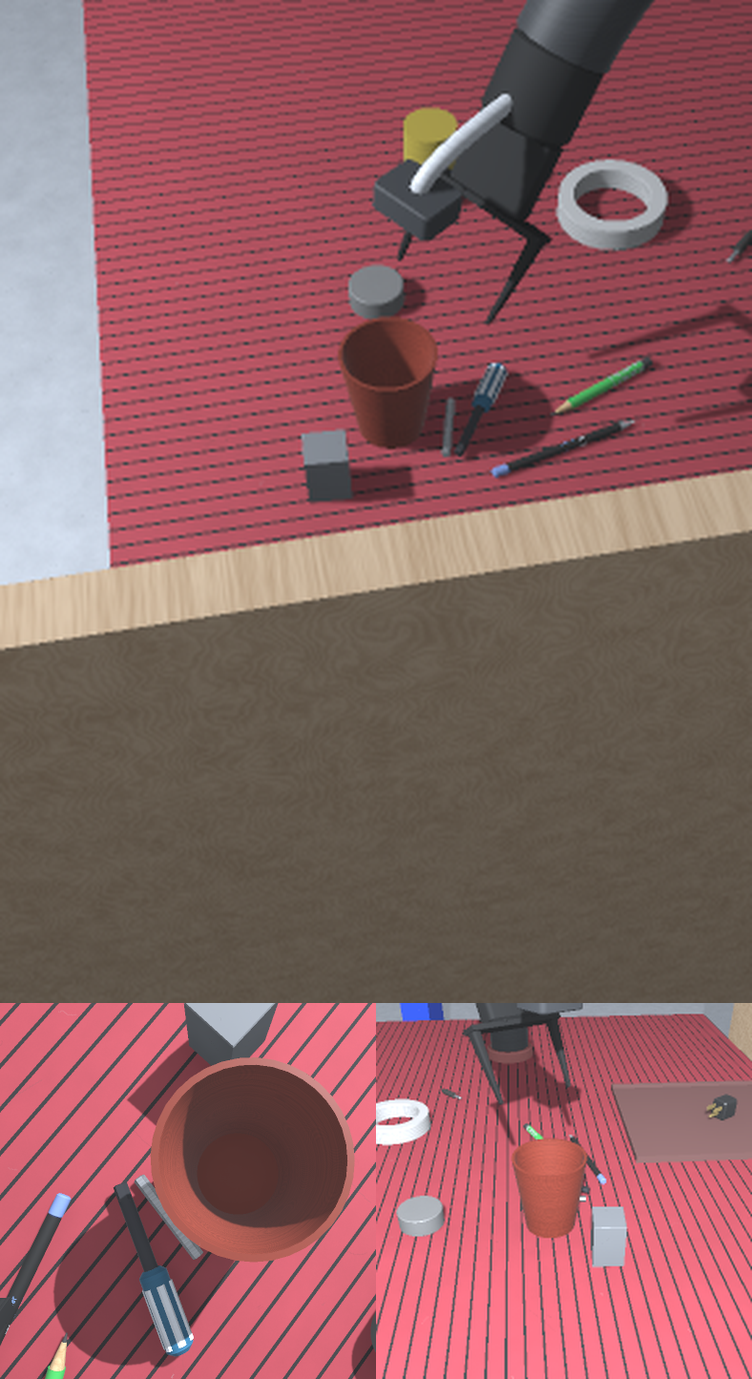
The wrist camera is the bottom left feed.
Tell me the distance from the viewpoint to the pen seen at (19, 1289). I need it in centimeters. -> 23.4 cm
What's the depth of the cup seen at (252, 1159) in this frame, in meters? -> 0.232 m
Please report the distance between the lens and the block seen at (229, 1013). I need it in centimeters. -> 18.5 cm
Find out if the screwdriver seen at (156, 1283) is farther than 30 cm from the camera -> No
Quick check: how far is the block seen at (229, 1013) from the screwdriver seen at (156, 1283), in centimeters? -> 15.1 cm
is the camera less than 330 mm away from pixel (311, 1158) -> Yes
